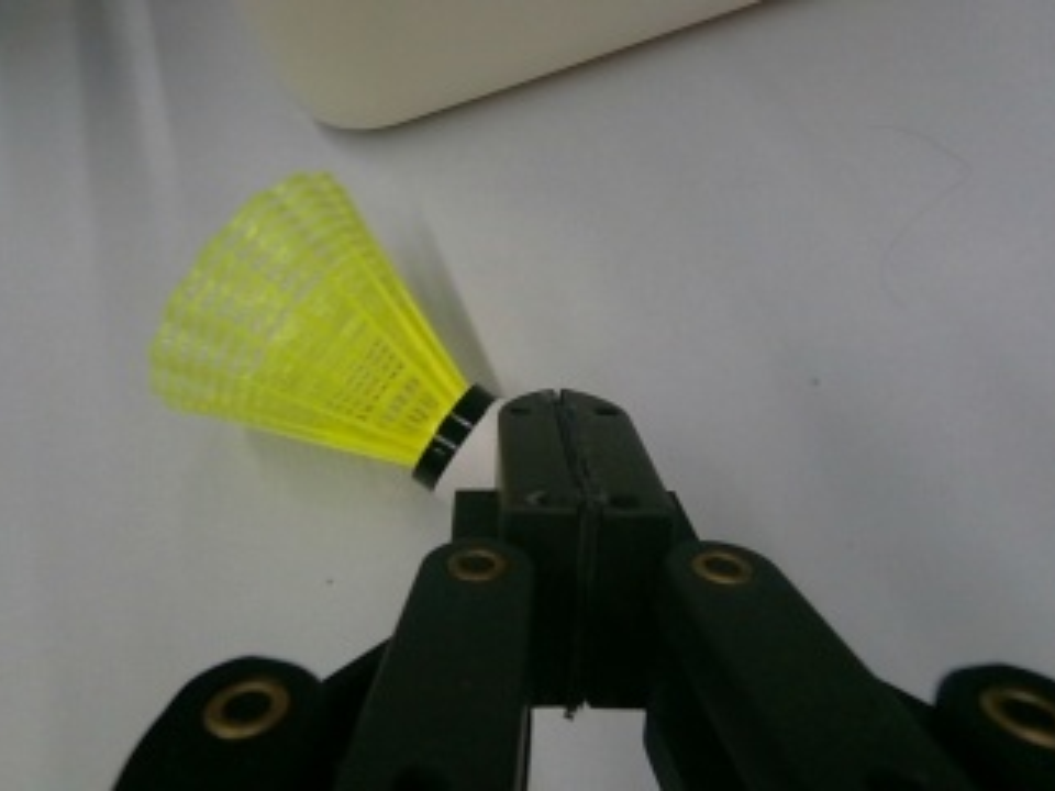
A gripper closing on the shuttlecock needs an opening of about 2 inches.
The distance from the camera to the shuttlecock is 6 inches.
